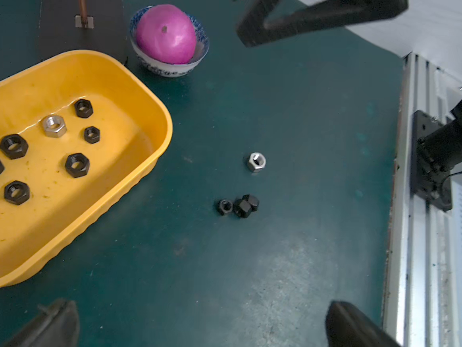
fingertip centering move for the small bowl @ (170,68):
Left 1.7 in; up 1.4 in
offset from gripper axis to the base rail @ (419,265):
Right 12.1 in; down 7.9 in
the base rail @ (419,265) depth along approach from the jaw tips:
8.4 in
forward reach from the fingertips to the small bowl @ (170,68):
12.4 in
